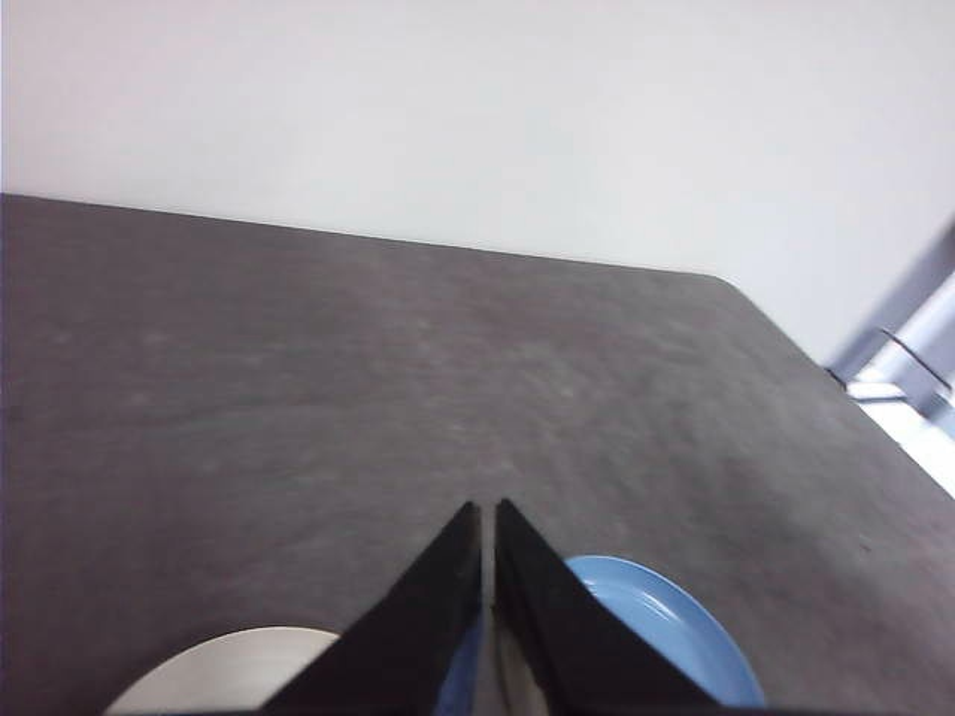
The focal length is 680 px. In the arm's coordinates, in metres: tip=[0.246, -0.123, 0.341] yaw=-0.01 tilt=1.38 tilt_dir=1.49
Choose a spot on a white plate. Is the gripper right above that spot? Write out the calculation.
White plate: pixel (224, 666)
Going straight down, the gripper lands: below the image
Error right in the image ≈ -0.049 m
Error up in the image ≈ 0.144 m
Image right, in the arm's axes = (cos(yaw), sin(yaw)) = (cos(-0.01), sin(-0.01)) = (1.000, -0.010)
Image up, in the arm's axes = (-sin(yaw), cos(yaw)) = (0.010, 1.000)
Move = error right × image right + error up × image up = -0.049 × (1.000, -0.010) + 0.144 × (0.010, 1.000) = (-0.048, 0.144) m
Target = tip + move = (0.246, -0.123) + (-0.048, 0.144) = (0.198, 0.021) m
Length of the move = √((-0.048)² + 0.144²) = 0.152 m
Lined up (within 0.02 m)? 0.152 ≥ 0.02, so no
